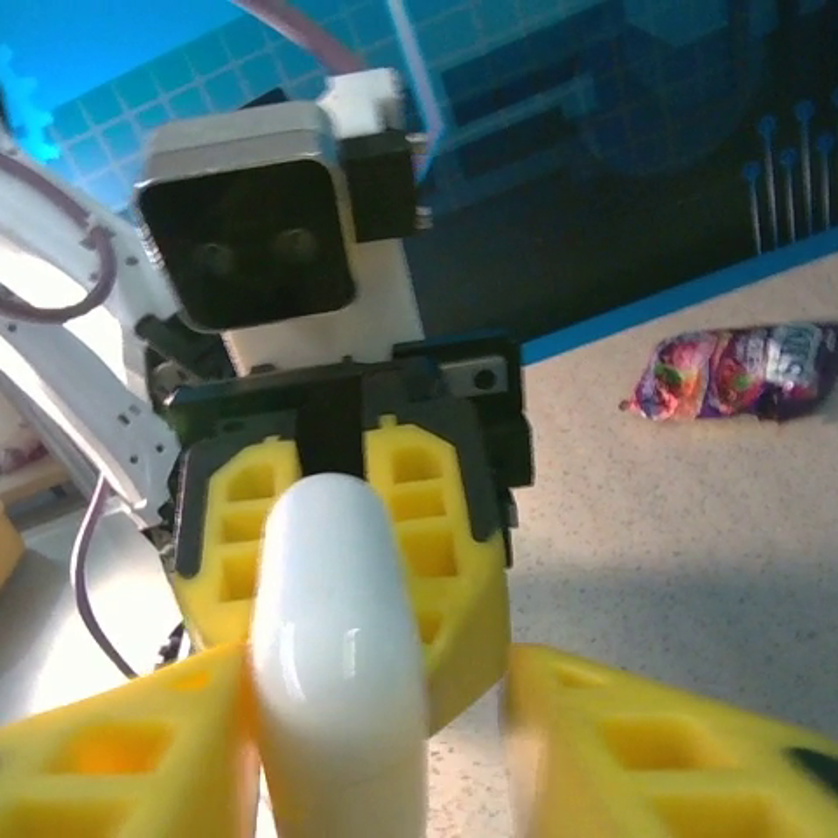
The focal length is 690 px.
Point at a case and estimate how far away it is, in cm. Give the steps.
Position in the image: (336, 629)
Opposite edges: (252, 669), (420, 650)
Apparent size = √((420 − 252)² + (669 − 650)²) = 169 px
Actual size ≈ 2.0 cm
Distance from the camera = focal length × actual size / apparent size = 690 × 2.0 / 169 = 8.2 cm
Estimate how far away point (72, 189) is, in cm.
33.8
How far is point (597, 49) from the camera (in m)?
0.635
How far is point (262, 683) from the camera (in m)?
0.081
